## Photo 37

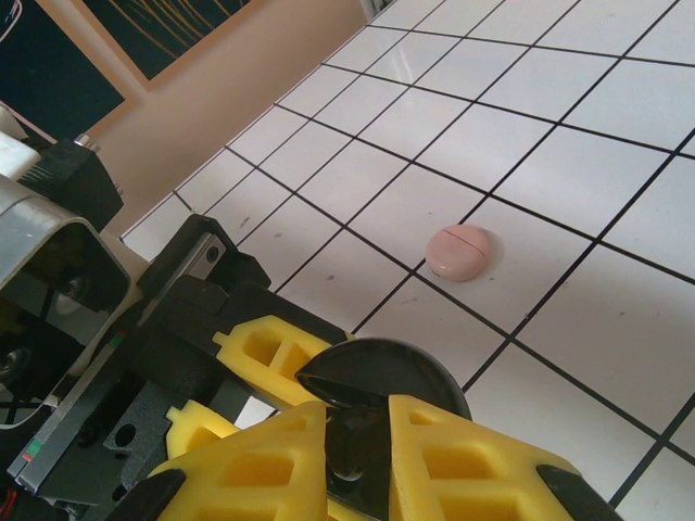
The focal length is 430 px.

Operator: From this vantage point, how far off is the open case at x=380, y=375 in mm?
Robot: approximately 100 mm
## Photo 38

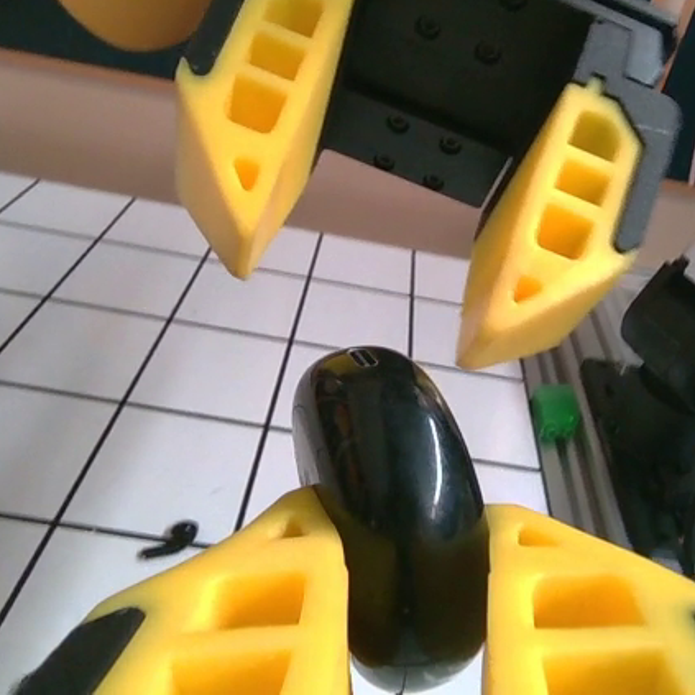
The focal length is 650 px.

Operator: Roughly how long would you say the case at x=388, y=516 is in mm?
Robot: approximately 42 mm
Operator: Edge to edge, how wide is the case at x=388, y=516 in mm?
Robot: approximately 18 mm
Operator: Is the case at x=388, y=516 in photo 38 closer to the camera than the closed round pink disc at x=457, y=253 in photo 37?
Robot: yes
